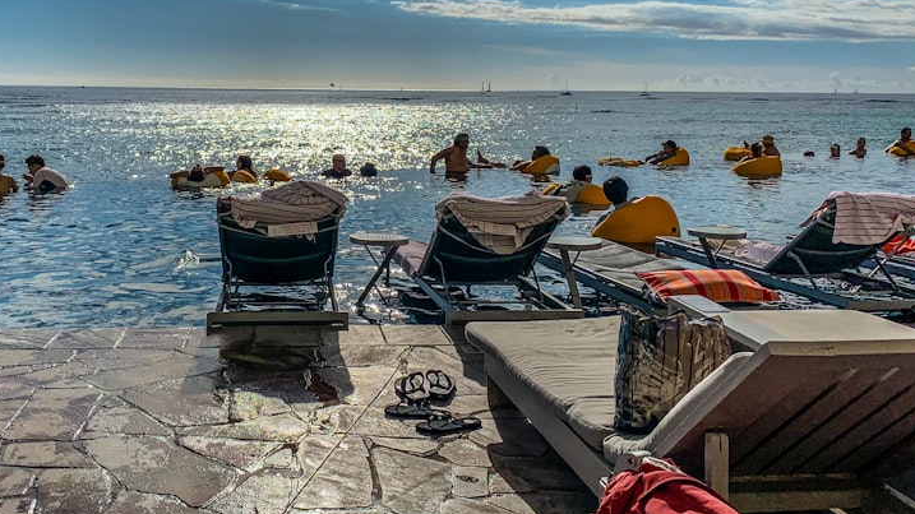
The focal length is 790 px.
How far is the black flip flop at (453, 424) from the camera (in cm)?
378.5
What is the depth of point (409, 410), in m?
3.953
